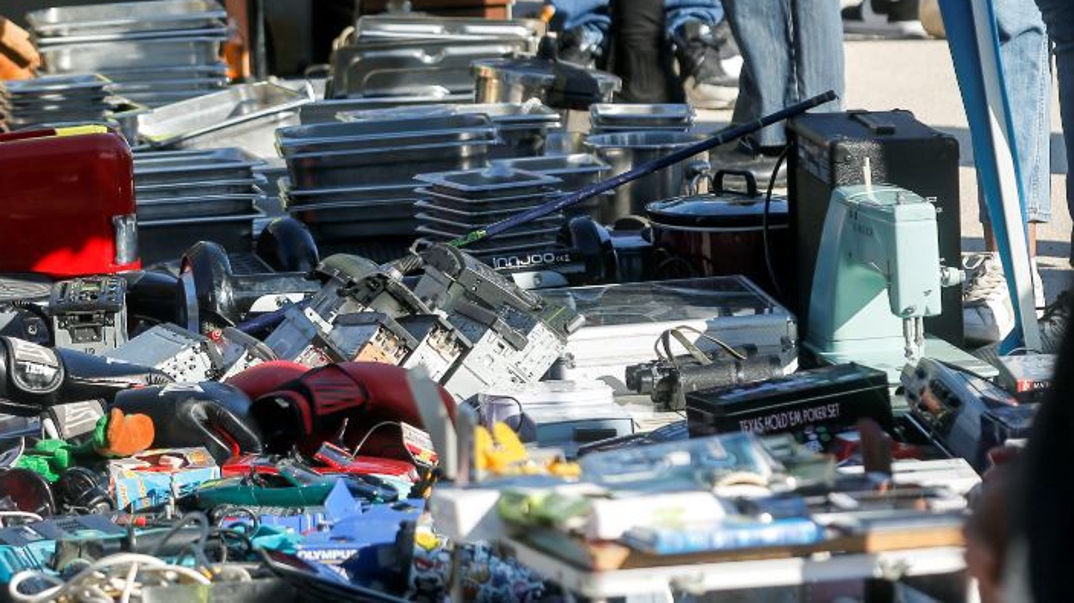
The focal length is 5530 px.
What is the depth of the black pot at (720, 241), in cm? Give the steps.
Endpoints: (654, 241), (793, 241)
Physical span ≈ 25.6 cm
Span in pixels = 793 − 654 = 139 px
Depth = focal length × physical span ÷ span in pixels = 5530 × 25.6 ÷ 139 = 1018.5 cm
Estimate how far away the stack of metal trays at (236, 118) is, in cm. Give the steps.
Endpoints: (141, 112), (295, 123)
Physical span ≈ 34.2 cm
Span in pixels = √((295 − 141)² + (123 − 112)²) = 154 px
Depth = focal length × physical span ÷ span in pixels = 5530 × 34.2 ÷ 154 = 1228.1 cm
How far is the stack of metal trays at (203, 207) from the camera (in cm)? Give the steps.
Endpoints: (135, 213), (258, 213)
Physical span ≈ 24.9 cm
Span in pixels = 258 − 135 = 123 px
Depth = focal length × physical span ÷ span in pixels = 5530 × 24.9 ÷ 123 = 1119.5 cm
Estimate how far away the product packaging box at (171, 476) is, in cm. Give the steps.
Endpoints: (109, 492), (220, 466)
Physical span ≈ 17.0 cm
Span in pixels = √((220 − 109)² + (492 − 466)²) = 114 px
Depth = focal length × physical span ÷ span in pixels = 5530 × 17.0 ÷ 114 = 824.6 cm
